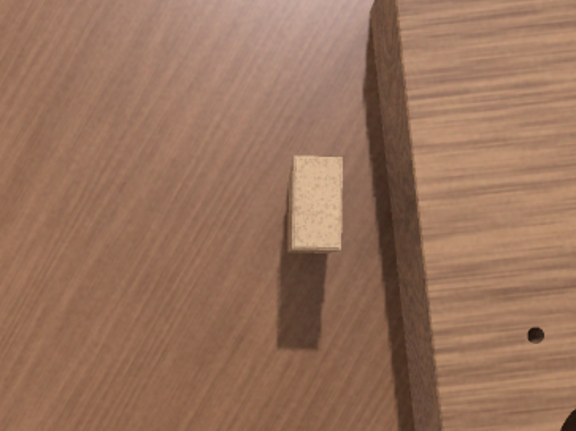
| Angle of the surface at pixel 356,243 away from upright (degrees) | 90 degrees |
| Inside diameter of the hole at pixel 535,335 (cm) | 0.4 centimetres |
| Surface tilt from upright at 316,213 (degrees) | 90 degrees |
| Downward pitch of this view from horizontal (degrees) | 86 degrees |
